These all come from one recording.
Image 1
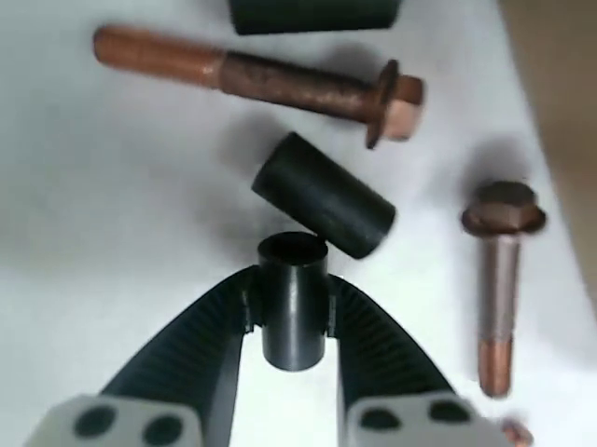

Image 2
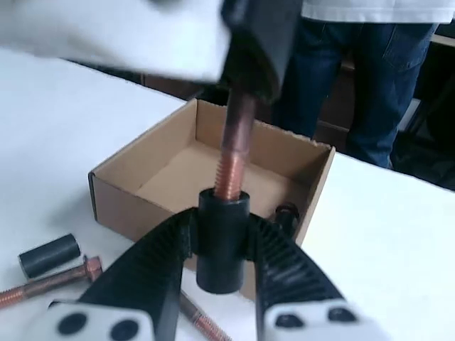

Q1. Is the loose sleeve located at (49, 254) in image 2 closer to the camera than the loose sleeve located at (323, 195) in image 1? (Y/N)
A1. N

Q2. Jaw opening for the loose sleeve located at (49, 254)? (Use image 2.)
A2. 1.8 cm

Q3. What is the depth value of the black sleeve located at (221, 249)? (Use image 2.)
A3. 12.4 cm

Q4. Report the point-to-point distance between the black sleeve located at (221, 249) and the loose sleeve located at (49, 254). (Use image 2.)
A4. 15.8 cm

